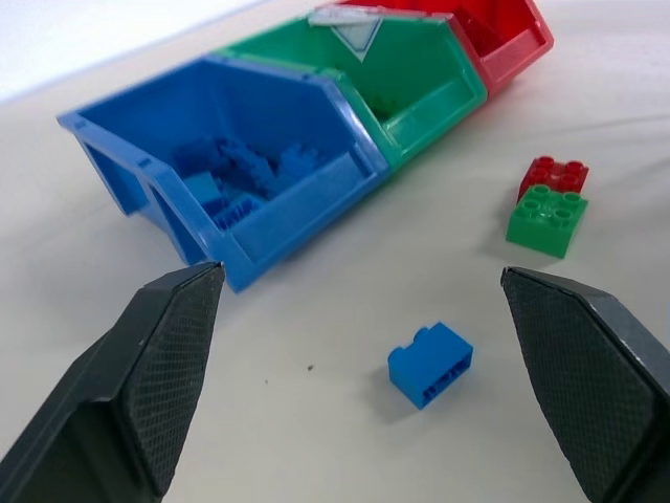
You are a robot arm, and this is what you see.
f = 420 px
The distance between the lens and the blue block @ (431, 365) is 17 cm.
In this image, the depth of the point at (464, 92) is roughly 31 cm.
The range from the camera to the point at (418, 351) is 18 cm.
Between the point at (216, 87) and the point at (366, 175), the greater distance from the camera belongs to the point at (216, 87).
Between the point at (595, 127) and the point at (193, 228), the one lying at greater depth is the point at (595, 127).
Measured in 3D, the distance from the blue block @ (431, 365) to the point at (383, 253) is 9 cm.
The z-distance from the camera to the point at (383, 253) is 25 cm.
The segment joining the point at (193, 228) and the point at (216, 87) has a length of 16 cm.
